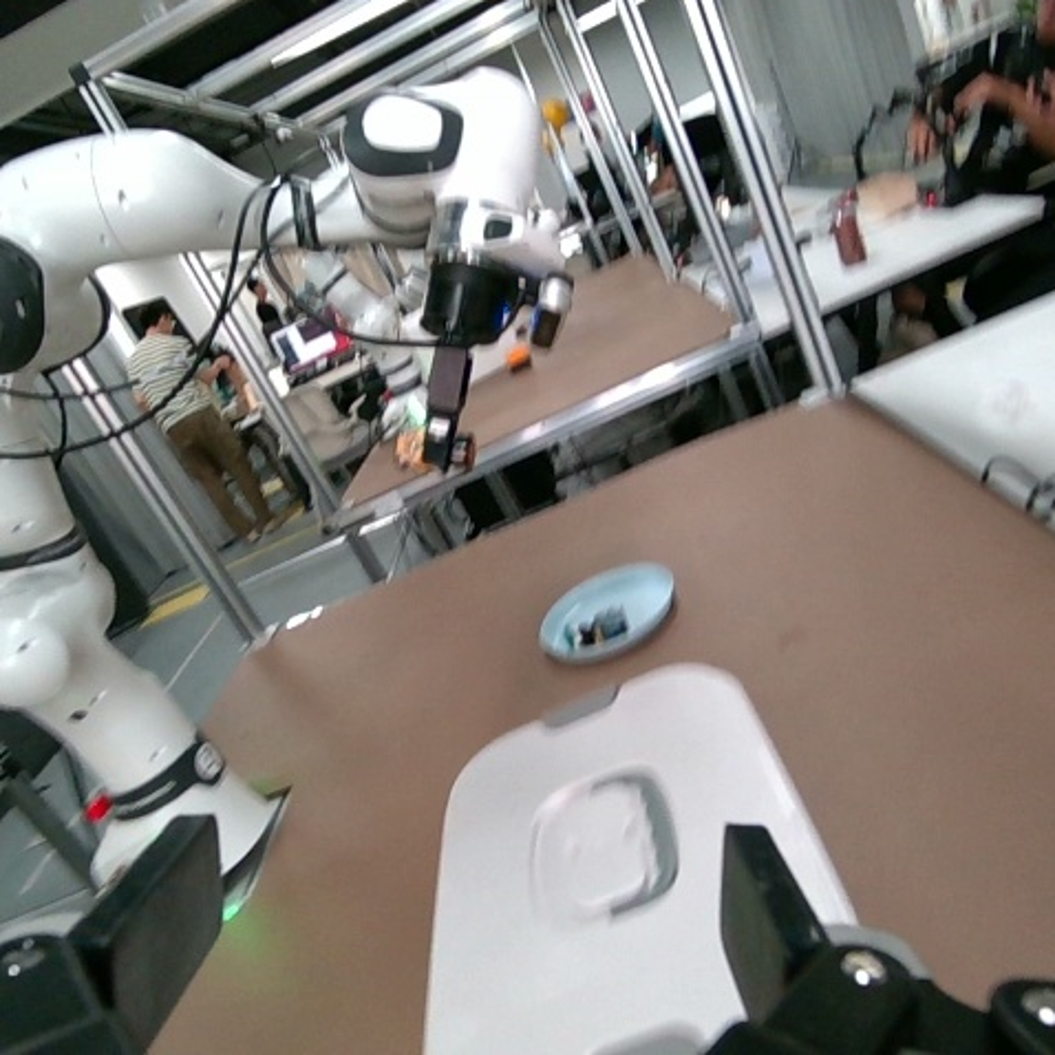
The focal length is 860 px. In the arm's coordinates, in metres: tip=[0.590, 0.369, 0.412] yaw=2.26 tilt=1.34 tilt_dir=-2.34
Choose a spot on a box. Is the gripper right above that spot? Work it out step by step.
Box: pixel (552, 967)
Where the gripper would land: below the picture
Error right in the picture ≈ -0.092 m
Error up in the picture ≈ 0.198 m
Picture right, in the arm's axes = (cos(yaw), sin(yaw)) = (cos(2.26), sin(2.26)) = (-0.636, 0.772)
Picture up, in the arm's axes = (-sin(yaw), cos(yaw)) = (-0.772, -0.636)
Move = error right * picture right + error up * picture up = -0.092 * (-0.636, 0.772) + 0.198 * (-0.772, -0.636) = (-0.094, -0.197) m
Target = tip + move = (0.590, 0.369) + (-0.094, -0.197) = (0.496, 0.172) m
Length of the move = sqrt((-0.094)^2 + (-0.197)^2) = 0.218 m
Lined up (within 0.02 m)? 0.218 >= 0.02, so no
